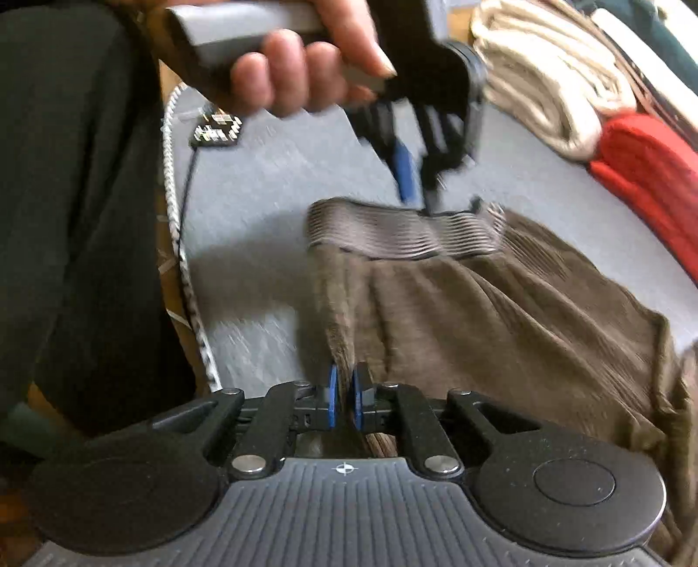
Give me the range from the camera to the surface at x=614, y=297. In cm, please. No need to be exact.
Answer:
31cm
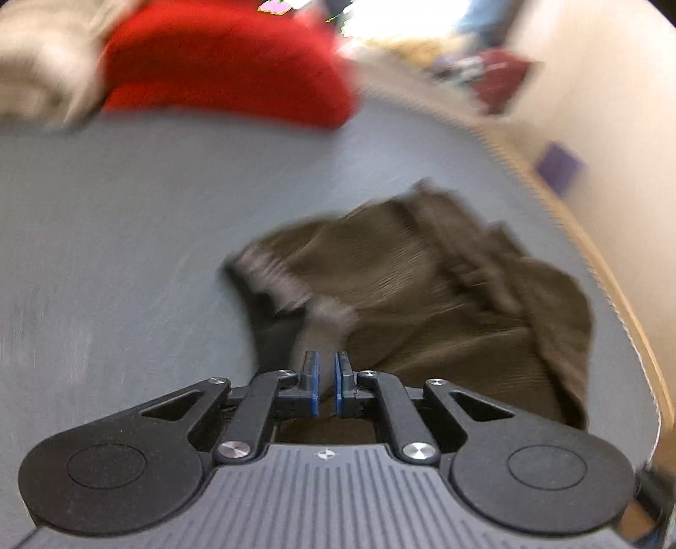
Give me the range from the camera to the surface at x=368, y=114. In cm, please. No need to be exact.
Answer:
85cm
